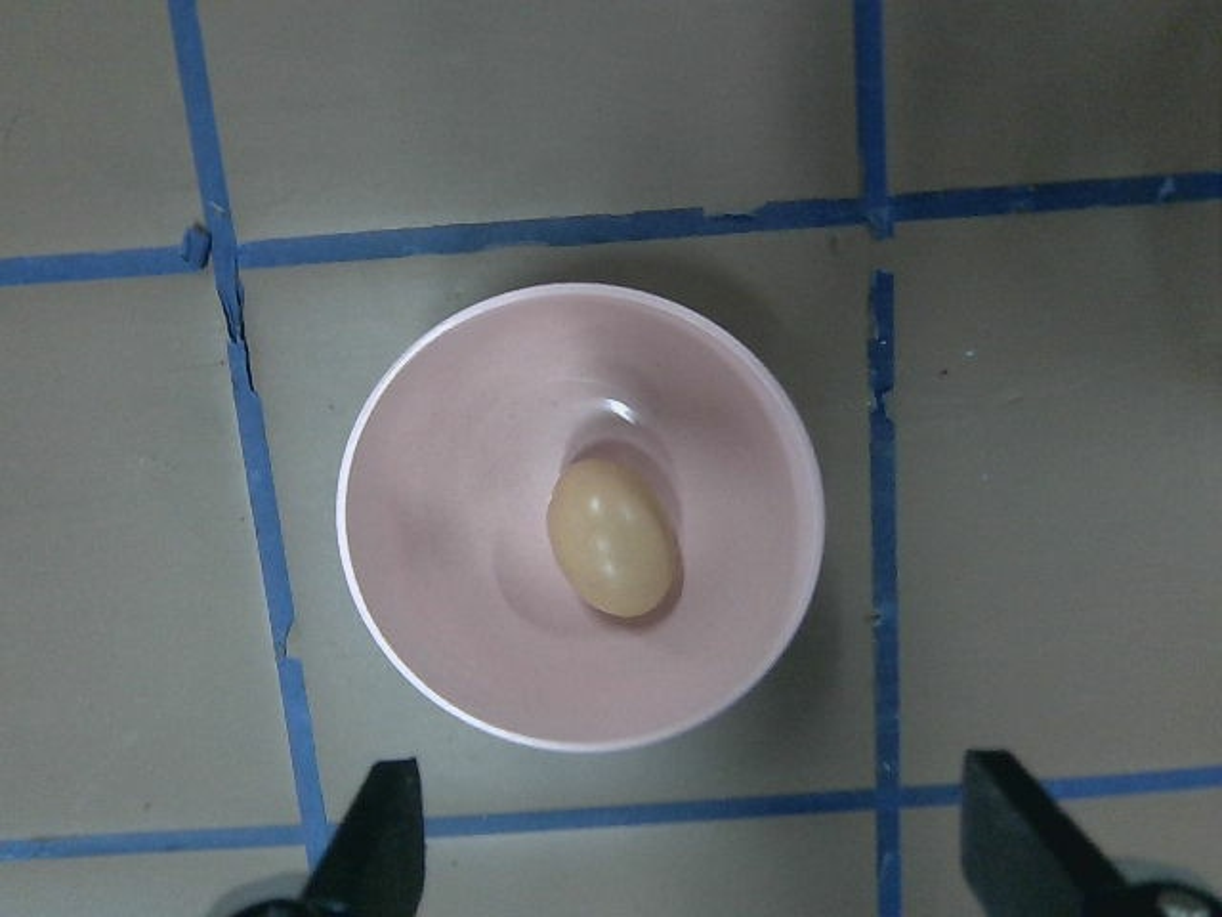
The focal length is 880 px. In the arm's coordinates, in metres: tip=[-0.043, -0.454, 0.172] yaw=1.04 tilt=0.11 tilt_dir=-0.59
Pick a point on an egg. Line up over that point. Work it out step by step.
Egg: pixel (608, 526)
Where the gripper would land: (654, 535)
Gap right in the picture ≈ -0.016 m
Gap up in the picture ≈ 0.003 m
Picture right, in the arm's axes = (cos(yaw), sin(yaw)) = (cos(1.04), sin(1.04)) = (0.506, 0.862)
Picture up, in the arm's axes = (-sin(yaw), cos(yaw)) = (-0.862, 0.506)
Move = gap right × picture right + gap up × picture up = -0.016 × (0.506, 0.862) + 0.003 × (-0.862, 0.506) = (-0.011, -0.012) m
Goal = tip + move = (-0.043, -0.454) + (-0.011, -0.012) = (-0.054, -0.466) m
Length of the move = √((-0.011)² + (-0.012)²) = 0.016 m
Lined up already (within 0.02 m)? 0.016 < 0.02, so yes
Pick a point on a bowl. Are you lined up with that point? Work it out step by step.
Bowl: pixel (545, 377)
Where the gripper would land: (654, 535)
Gap right in the picture ≈ -0.038 m
Gap up in the picture ≈ 0.053 m
Picture right, in the arm's axes = (cos(yaw), sin(yaw)) = (cos(1.04), sin(1.04)) = (0.506, 0.862)
Picture up, in the arm's axes = (-sin(yaw), cos(yaw)) = (-0.862, 0.506)
Move = gap right × picture right + gap up × picture up = -0.038 × (0.506, 0.862) + 0.053 × (-0.862, 0.506) = (-0.065, -0.006) m
Goal = tip + move = (-0.043, -0.454) + (-0.065, -0.006) = (-0.108, -0.460) m
Length of the move = √((-0.065)² + (-0.006)²) = 0.065 m
Lined up (within 0.02 m)? 0.065 ≥ 0.02, so no
